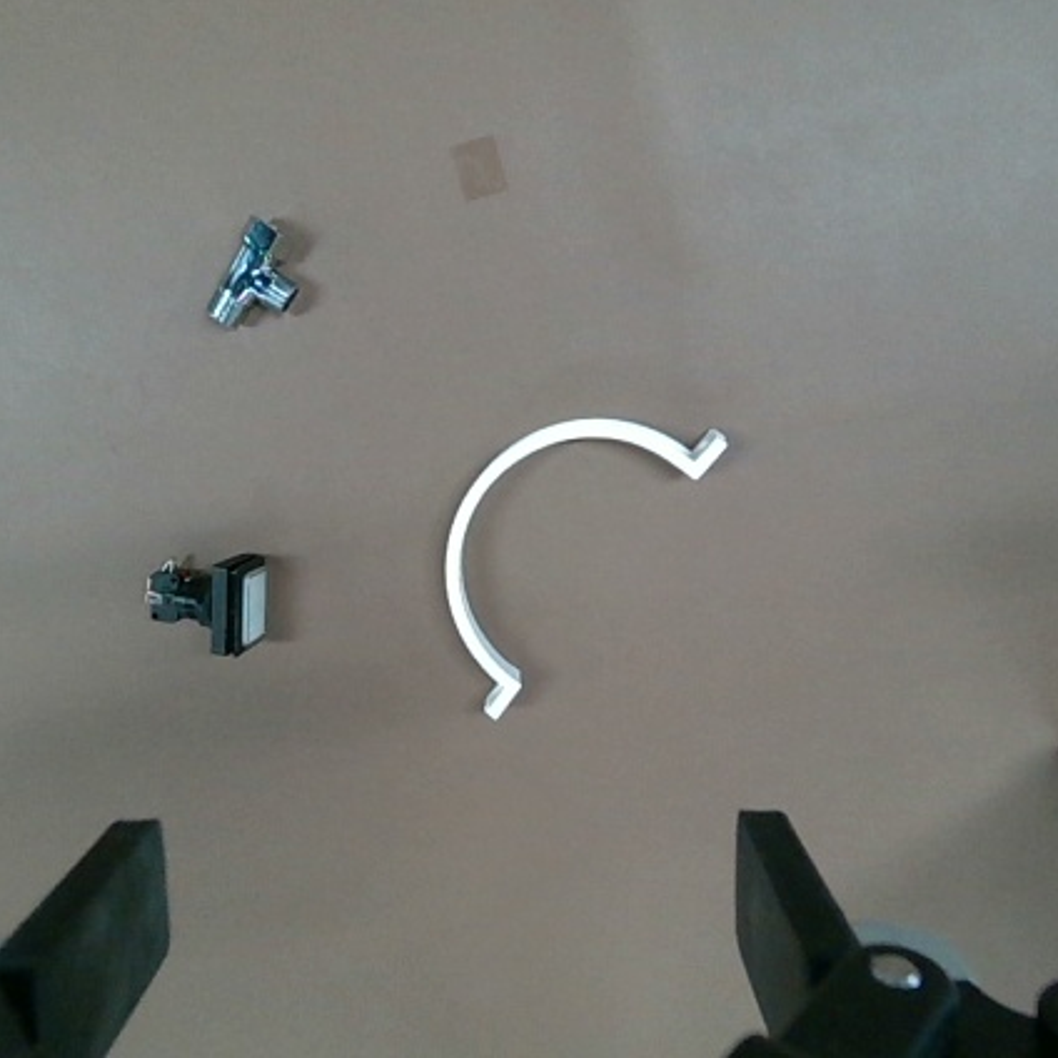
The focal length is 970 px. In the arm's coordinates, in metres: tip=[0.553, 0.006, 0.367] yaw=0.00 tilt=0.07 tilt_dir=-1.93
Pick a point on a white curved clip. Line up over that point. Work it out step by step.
White curved clip: pixel (694, 460)
Going straight down, the gripper lands at: (515, 475)
Offset right in the picture ≈ 0.096 m
Offset up in the picture ≈ 0.011 m
Picture right, in the arm's axes = (cos(yaw), sin(yaw)) = (cos(0.00), sin(0.00)) = (1.000, 0.000)
Picture up, in the arm's axes = (-sin(yaw), cos(yaw)) = (0.000, 1.000)
Move = offset right * picture right + offset up * picture up = 0.096 * (1.000, 0.000) + 0.011 * (0.000, 1.000) = (0.096, 0.011) m
Target = tip + move = (0.553, 0.006) + (0.096, 0.011) = (0.649, 0.017) m
Distance to move = sqrt(0.096^2 + 0.011^2) = 0.097 m
Lined up already (within 0.02 m)? 0.097 >= 0.02, so no
